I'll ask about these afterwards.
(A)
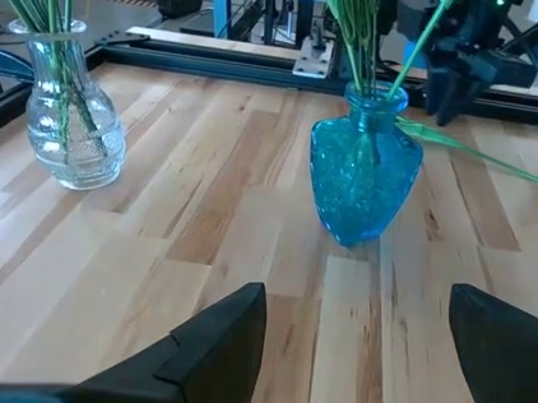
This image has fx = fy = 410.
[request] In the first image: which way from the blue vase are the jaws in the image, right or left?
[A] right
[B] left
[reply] B
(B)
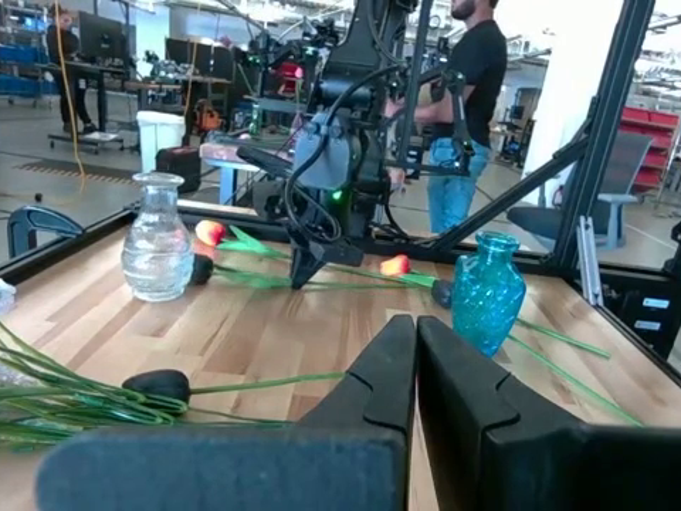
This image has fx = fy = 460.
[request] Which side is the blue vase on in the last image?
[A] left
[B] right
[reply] B
